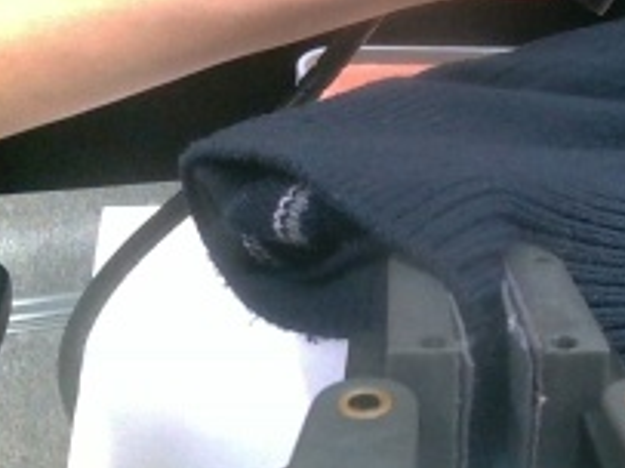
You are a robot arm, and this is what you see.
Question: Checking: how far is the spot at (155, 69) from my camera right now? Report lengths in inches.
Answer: 9.2

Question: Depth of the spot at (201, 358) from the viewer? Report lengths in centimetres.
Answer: 34.9

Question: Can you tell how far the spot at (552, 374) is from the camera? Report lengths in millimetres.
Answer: 73

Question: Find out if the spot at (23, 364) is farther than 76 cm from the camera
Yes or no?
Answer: Yes.

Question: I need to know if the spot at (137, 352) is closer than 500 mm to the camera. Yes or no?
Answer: Yes.

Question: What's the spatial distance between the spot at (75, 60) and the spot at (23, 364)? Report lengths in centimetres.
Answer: 115.2

